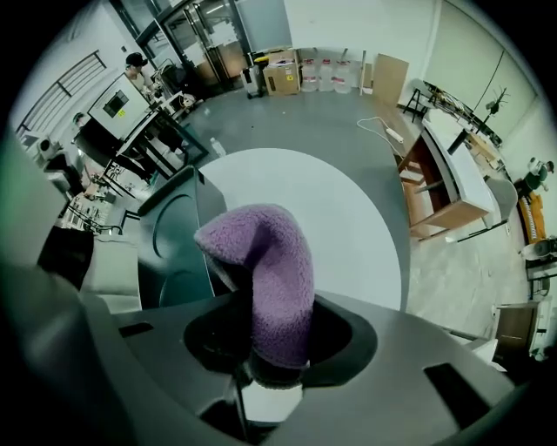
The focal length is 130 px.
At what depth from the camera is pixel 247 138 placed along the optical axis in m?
1.354

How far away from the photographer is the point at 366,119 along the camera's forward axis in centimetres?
114.6

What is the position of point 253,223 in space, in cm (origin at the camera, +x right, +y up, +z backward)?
(-1.6, 0.1, -7.6)

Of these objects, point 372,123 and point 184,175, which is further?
point 372,123

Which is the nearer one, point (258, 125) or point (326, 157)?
point (326, 157)

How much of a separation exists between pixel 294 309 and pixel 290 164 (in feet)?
0.730

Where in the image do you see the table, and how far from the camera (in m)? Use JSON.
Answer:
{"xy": [331, 227], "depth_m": 0.172}

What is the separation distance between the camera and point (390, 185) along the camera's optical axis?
839mm

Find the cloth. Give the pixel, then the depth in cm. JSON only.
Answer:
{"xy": [266, 280], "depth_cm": 7.5}

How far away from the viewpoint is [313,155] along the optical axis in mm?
1075

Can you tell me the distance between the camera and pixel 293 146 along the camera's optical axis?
116.0 centimetres

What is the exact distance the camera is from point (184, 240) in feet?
0.432

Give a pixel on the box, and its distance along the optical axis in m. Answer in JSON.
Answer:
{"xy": [173, 244], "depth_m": 0.131}

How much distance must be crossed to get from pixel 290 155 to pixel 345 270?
215 millimetres

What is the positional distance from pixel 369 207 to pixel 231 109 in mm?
2776

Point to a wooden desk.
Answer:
(444,173)

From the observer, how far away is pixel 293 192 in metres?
0.203

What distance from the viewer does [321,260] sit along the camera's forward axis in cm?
16.0

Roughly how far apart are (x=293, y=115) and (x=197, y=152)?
52.89 inches

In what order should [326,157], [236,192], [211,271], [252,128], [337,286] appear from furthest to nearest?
[252,128] > [326,157] > [236,192] > [337,286] > [211,271]

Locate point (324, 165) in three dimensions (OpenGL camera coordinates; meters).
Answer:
(0.074, 0.101, -0.209)
